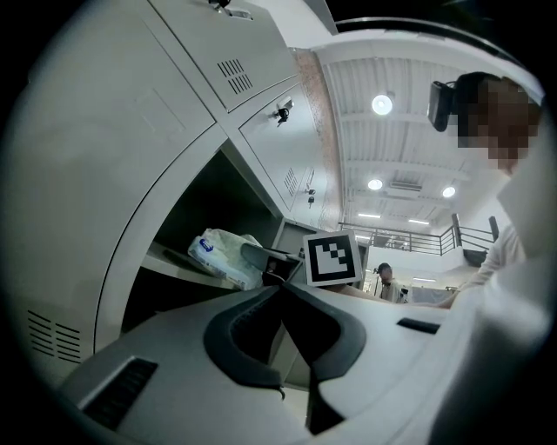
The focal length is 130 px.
the depth at the spot at pixel x=317, y=255?
A: 3 cm
B: 9 cm
C: 5 cm
D: 15 cm
D

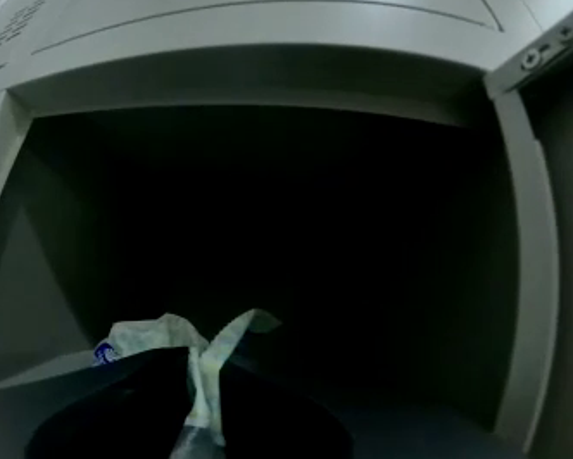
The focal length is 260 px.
the depth at the spot at pixel x=170, y=25?
A: 9 cm
B: 5 cm
A

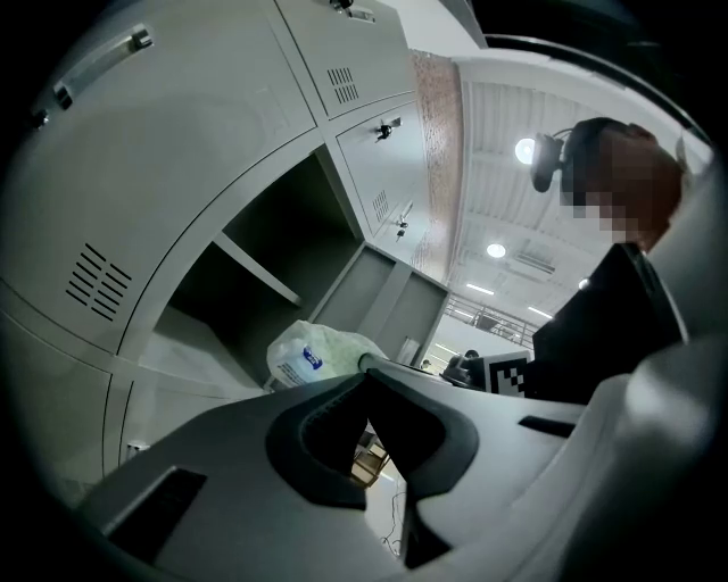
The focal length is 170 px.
the depth at the spot at pixel x=356, y=194?
A: 35 cm
B: 16 cm
C: 7 cm
D: 76 cm
A

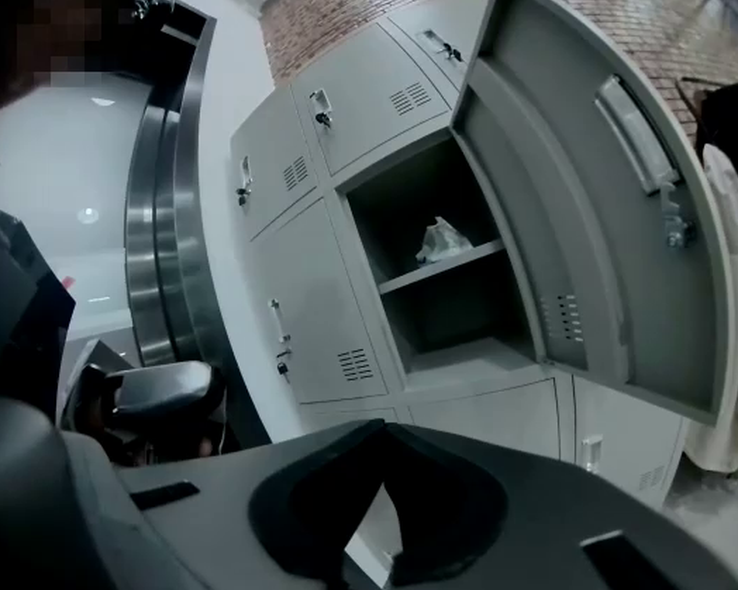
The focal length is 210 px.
the depth at the bag @ x=442, y=240?
A: 40 cm
B: 21 cm
A

